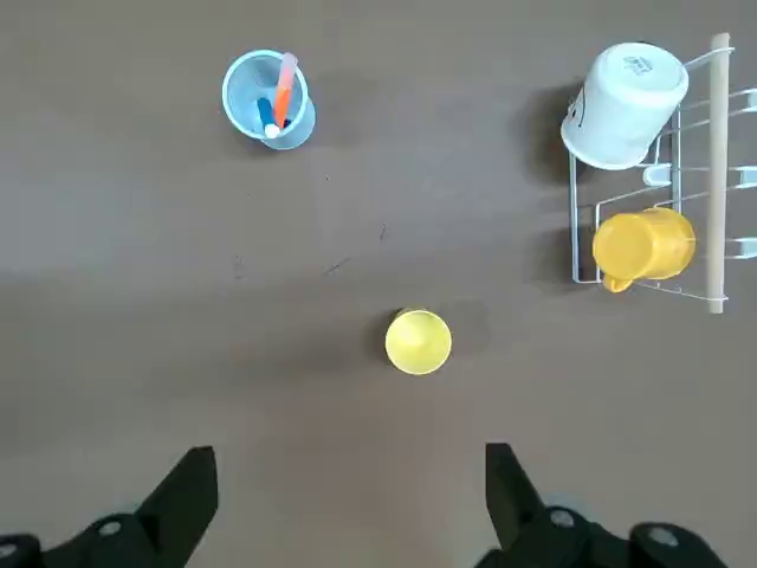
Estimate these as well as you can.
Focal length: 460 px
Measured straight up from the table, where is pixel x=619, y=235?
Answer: 5.5 inches.
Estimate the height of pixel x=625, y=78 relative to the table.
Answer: 5.8 inches.
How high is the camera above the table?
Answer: 23.5 inches.
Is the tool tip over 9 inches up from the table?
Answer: Yes.
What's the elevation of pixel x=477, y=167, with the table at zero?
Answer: 0.0 inches.
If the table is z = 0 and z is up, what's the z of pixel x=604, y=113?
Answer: 5.3 inches.
